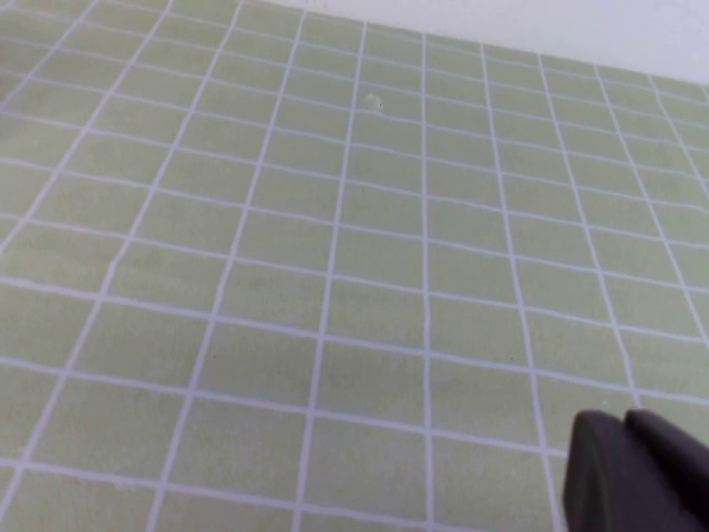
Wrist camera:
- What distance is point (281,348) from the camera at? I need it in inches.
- Approximately 11.6 inches.
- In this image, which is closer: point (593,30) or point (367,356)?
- Point (367,356).
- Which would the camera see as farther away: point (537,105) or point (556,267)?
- Point (537,105).
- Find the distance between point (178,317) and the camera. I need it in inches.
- Approximately 11.7 inches.
